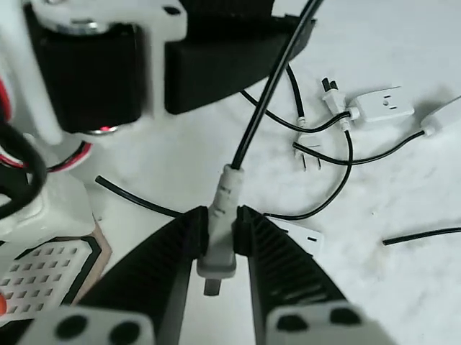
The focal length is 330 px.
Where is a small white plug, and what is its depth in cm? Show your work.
Location: (377, 109)
Edges: (351, 115), (408, 102)
Span in pixels = √((408 - 351)² + (115 - 102)²) = 58 px
Actual span ≈ 5.0 cm
Depth = focal length · actual span / span in pixels = 330 · 5.0 / 58 = 28.4 cm
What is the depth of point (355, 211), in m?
0.273
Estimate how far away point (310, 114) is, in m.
0.305
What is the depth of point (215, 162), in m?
0.284
